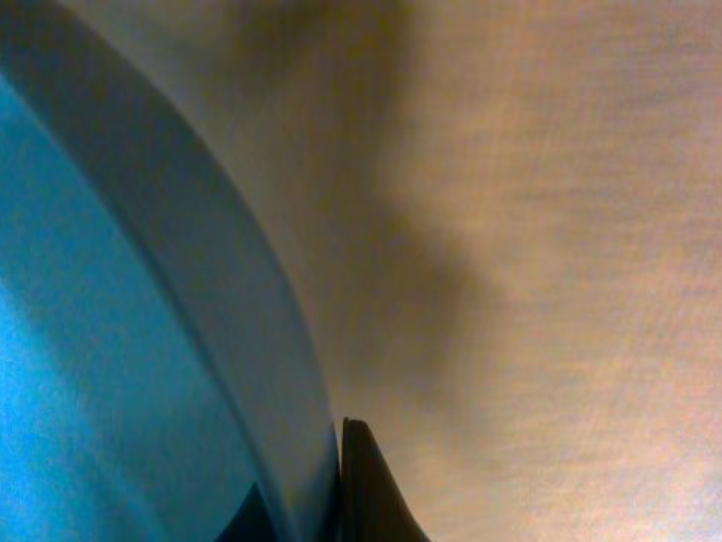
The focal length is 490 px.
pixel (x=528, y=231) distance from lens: 13 centimetres
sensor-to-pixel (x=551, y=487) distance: 16 centimetres
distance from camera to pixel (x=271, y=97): 16 centimetres
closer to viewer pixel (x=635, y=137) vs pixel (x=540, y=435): pixel (x=635, y=137)
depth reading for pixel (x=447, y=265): 15 centimetres
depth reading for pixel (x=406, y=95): 14 centimetres
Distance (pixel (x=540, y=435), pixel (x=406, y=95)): 11 centimetres
